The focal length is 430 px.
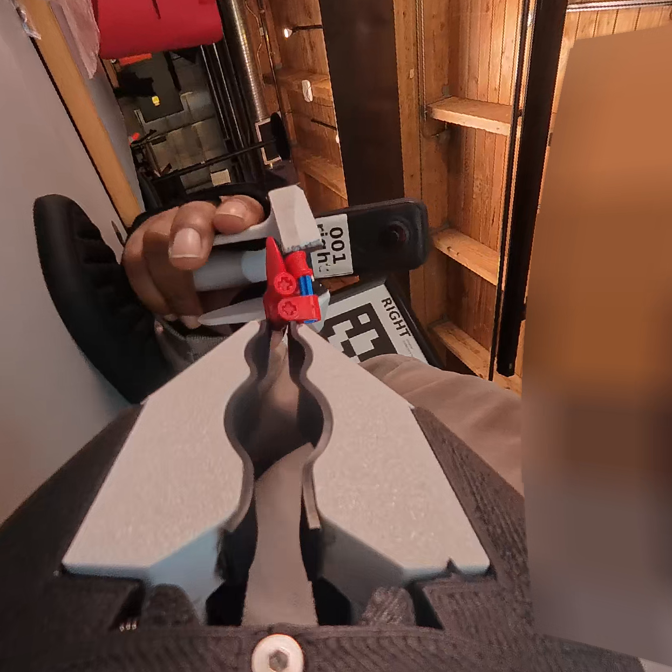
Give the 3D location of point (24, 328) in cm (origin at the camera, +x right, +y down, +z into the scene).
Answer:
(-13.3, -0.3, 17.0)

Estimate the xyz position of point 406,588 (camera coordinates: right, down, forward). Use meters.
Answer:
(0.010, 0.037, 0.062)

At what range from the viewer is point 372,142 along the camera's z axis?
4386mm

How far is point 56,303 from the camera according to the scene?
0.21m

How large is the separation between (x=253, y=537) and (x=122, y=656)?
0.107 feet

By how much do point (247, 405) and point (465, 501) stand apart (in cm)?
5.2

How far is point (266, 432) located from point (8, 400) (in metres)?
0.27

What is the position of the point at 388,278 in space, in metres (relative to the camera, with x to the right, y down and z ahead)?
(0.102, -0.113, 0.934)

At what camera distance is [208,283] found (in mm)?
239

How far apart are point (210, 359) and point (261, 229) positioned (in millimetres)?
91

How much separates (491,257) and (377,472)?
14.757 ft

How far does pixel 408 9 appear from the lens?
3716mm

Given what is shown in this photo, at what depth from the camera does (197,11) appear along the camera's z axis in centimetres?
82.4

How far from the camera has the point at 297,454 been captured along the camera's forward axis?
0.32 meters

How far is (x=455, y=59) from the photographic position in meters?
4.00

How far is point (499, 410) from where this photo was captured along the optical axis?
350 millimetres

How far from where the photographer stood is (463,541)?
0.227 ft
